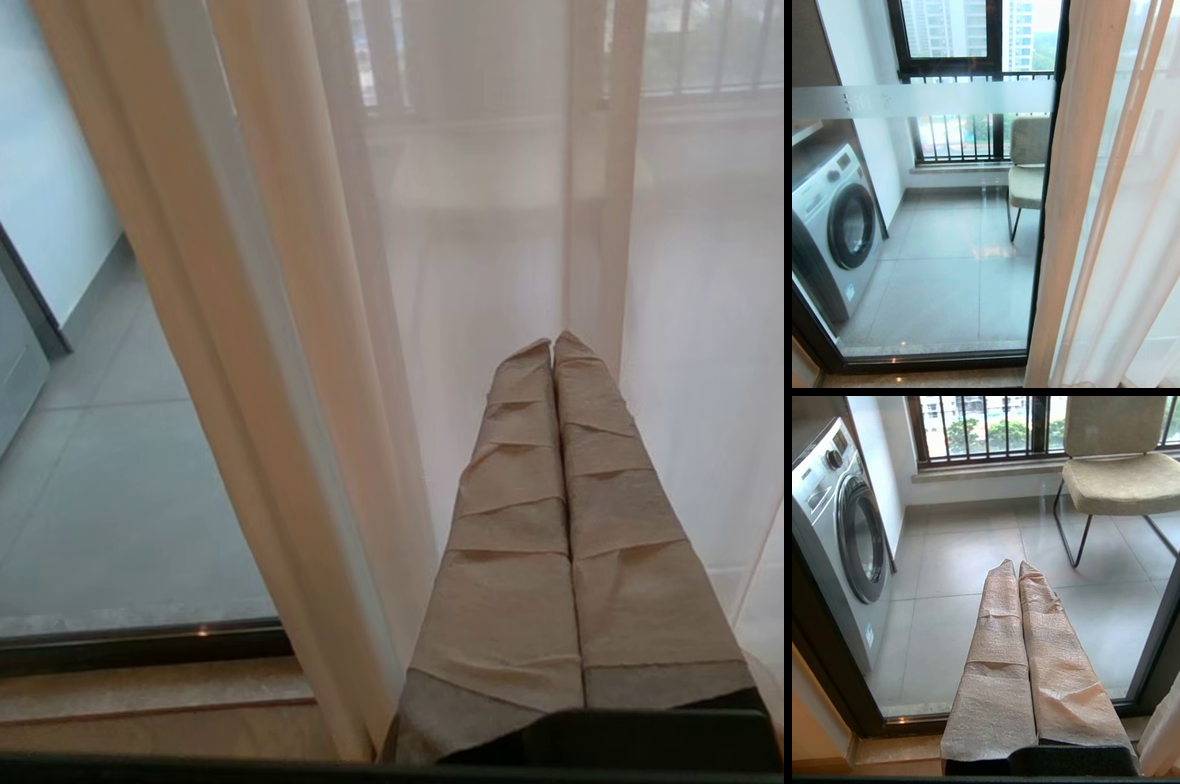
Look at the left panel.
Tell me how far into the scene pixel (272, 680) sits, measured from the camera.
108.7 centimeters
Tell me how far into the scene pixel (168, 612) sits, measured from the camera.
120.6 centimeters
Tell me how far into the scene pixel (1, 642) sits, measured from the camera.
116.7 centimeters
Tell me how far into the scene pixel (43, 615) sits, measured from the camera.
125.2 centimeters
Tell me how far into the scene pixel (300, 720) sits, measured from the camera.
104.8 centimeters
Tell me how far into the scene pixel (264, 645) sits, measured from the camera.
110.4 centimeters
